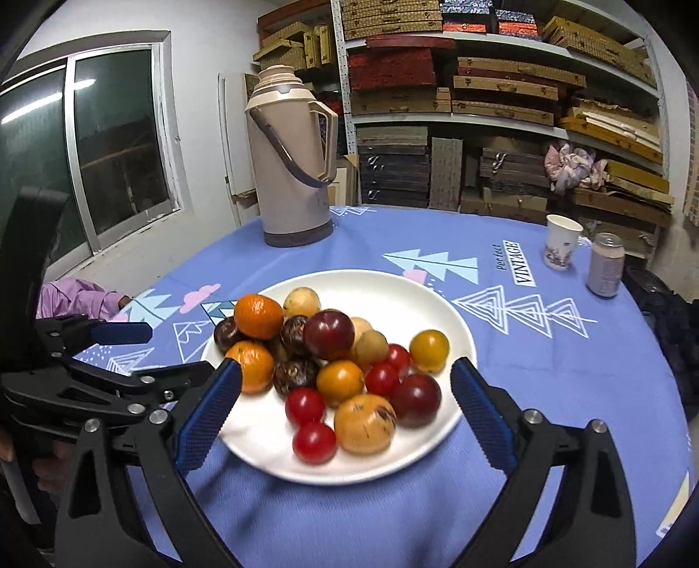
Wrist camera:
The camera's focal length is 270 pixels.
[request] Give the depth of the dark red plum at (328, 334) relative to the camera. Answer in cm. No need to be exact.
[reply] About 20 centimetres
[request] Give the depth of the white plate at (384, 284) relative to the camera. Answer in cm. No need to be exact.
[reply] About 32 centimetres
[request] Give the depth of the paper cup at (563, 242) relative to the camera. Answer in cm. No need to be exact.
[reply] About 34 centimetres
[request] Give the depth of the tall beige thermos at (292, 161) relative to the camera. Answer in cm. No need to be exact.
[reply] About 43 centimetres
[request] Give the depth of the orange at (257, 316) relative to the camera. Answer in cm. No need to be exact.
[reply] About 22 centimetres
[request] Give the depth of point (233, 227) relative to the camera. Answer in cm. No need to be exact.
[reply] About 154 centimetres
